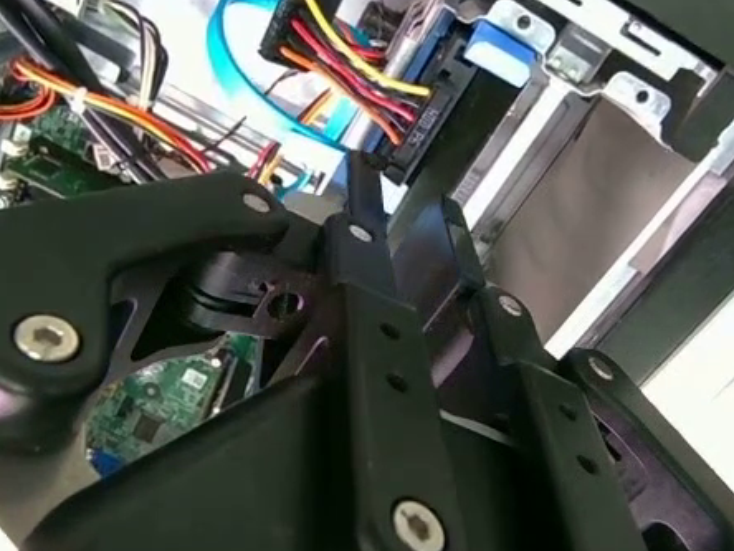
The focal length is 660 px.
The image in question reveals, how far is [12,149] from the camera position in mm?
313

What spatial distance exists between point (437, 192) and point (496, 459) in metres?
0.107

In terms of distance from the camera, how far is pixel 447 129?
0.177m

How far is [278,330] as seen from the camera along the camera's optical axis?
0.384 feet

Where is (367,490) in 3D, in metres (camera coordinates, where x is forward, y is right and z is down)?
(0.066, 0.000, 0.021)

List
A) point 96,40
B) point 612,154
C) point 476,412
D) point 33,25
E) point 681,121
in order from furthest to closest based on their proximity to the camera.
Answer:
point 96,40 > point 612,154 > point 33,25 > point 681,121 > point 476,412

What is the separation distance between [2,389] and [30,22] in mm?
202

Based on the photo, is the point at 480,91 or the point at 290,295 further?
the point at 480,91

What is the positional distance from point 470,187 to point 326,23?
5.9 centimetres

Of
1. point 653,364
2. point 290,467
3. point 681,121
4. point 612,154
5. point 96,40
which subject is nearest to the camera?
point 290,467

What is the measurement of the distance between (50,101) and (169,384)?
0.609 feet

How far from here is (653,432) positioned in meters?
0.109

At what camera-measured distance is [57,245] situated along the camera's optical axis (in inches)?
3.11

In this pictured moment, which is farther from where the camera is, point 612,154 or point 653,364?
point 612,154

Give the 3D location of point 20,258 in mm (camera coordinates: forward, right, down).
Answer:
(74, -40, -2)

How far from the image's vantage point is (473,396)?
0.112 meters

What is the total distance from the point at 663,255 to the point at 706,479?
0.275 ft

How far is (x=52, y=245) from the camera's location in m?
0.079

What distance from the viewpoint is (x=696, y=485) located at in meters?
0.099

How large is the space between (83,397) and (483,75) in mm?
135

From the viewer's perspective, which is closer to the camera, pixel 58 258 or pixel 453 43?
pixel 58 258

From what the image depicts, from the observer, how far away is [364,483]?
0.067m

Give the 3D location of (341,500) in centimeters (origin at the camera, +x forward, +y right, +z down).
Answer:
(6.8, -0.3, 2.3)
